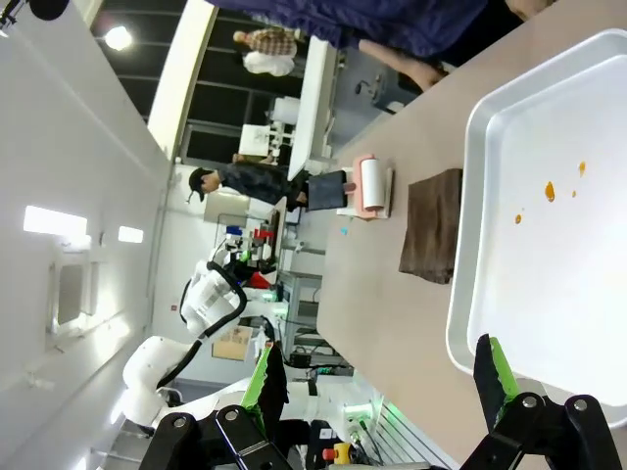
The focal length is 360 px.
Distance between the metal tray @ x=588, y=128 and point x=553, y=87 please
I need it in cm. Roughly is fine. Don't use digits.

eight centimetres

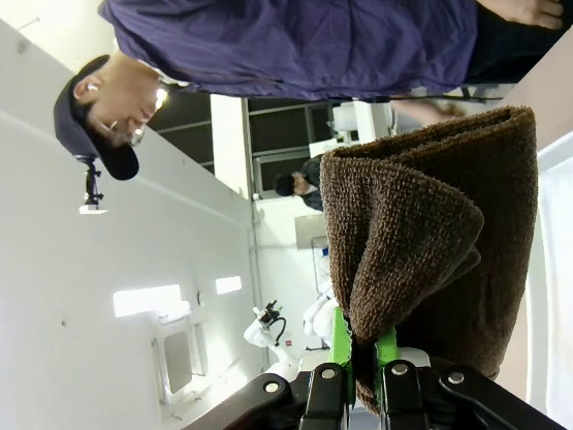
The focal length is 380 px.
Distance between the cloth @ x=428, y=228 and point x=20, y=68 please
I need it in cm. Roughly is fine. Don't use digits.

two hundred twenty-six centimetres

